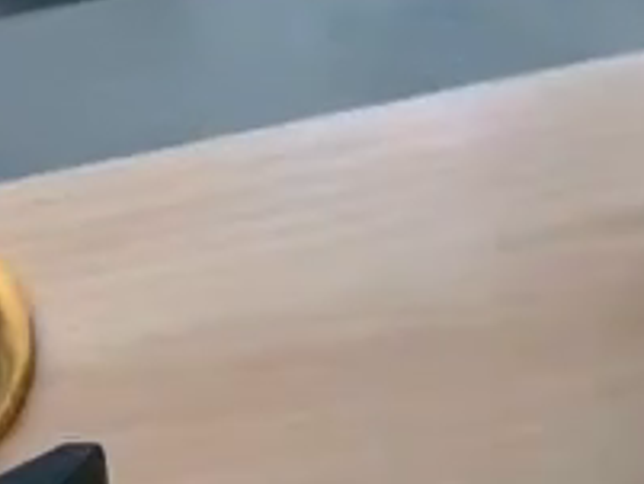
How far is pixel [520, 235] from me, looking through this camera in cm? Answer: 23 centimetres
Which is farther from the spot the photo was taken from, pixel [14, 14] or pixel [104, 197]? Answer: pixel [14, 14]
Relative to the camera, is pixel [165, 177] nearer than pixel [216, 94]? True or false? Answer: true
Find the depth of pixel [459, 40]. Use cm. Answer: 181 centimetres
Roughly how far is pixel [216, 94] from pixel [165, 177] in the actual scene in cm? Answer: 152 centimetres
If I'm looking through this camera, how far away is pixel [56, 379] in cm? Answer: 21 centimetres
